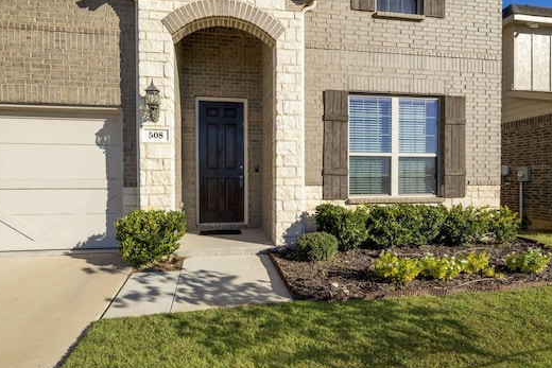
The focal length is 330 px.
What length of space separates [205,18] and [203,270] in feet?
12.6

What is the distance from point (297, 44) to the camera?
5391 millimetres

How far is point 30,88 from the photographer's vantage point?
5.05m

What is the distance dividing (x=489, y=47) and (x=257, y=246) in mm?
5746

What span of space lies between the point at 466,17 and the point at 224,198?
580 centimetres

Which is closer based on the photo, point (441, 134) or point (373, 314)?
point (373, 314)

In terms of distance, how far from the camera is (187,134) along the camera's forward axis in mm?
6425

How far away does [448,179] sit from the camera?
20.1 feet

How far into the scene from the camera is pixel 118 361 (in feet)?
8.05

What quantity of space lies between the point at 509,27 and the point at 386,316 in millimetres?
9766

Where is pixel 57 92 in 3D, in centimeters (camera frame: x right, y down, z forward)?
(-343, -144, 512)

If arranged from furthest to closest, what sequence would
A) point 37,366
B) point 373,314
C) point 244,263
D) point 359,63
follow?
point 359,63
point 244,263
point 373,314
point 37,366

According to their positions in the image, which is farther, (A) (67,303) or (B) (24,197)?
(B) (24,197)

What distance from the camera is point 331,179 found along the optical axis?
18.8 feet

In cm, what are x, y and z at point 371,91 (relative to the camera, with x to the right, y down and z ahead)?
(169, -165, 586)

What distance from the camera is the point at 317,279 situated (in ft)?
13.6

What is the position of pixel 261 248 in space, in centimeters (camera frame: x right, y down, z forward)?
(-23, 104, 529)

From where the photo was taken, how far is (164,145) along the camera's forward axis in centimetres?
509

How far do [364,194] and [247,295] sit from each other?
3194 millimetres

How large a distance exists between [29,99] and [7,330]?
3627 mm

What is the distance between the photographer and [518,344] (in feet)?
8.98

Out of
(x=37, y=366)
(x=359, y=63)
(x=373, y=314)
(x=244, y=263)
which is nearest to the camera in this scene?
(x=37, y=366)
